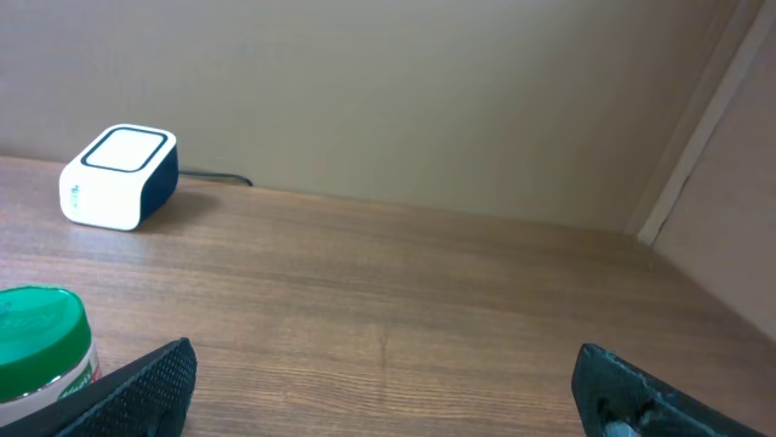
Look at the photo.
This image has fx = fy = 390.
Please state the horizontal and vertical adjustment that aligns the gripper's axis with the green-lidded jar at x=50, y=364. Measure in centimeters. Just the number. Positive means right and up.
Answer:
-17.5, -8.4
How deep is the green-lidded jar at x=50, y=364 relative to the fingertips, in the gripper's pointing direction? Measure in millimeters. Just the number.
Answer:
80
